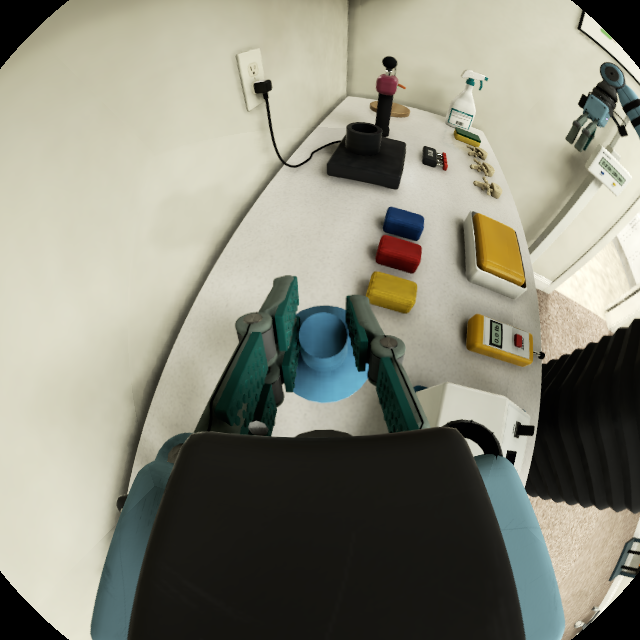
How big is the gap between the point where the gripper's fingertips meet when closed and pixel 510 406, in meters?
0.233

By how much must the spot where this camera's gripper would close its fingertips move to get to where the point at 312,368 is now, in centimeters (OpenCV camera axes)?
(-0.6, 2.8, 1.8)

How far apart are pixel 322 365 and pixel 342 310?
0.050 meters

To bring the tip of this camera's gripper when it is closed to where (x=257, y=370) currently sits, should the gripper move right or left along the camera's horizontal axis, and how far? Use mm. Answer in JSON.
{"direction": "left", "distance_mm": 23}

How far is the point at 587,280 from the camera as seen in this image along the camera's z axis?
1395 mm

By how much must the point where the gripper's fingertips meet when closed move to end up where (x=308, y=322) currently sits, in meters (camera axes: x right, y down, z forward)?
(-0.008, -0.001, 0.001)

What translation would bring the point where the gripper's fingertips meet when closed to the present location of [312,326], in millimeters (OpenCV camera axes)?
(-6, 1, 0)

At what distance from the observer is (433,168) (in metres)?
0.509

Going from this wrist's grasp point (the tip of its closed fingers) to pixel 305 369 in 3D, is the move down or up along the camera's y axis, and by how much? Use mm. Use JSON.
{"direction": "down", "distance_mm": 29}

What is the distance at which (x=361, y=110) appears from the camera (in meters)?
0.675

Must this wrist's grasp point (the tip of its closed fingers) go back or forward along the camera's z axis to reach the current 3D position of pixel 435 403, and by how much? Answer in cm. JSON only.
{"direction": "forward", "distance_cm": 7.8}

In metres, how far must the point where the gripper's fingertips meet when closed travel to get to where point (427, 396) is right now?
0.175

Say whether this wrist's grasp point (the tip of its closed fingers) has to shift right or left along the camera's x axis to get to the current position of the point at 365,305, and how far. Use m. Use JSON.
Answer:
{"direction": "right", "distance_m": 0.023}

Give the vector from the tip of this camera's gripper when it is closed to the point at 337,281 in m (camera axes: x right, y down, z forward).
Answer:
(0.026, -0.062, 0.244)

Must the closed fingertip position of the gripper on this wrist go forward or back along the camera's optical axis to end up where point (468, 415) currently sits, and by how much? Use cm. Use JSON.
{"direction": "forward", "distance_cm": 5.9}

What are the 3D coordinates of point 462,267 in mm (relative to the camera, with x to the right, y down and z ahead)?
(257, -95, 384)

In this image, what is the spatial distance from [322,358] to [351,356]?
1.38 inches

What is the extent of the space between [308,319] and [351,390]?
0.055m

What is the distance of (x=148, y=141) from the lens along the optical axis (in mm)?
185

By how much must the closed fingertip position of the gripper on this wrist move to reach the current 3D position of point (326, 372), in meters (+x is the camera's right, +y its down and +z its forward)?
(0.002, 0.030, 0.018)
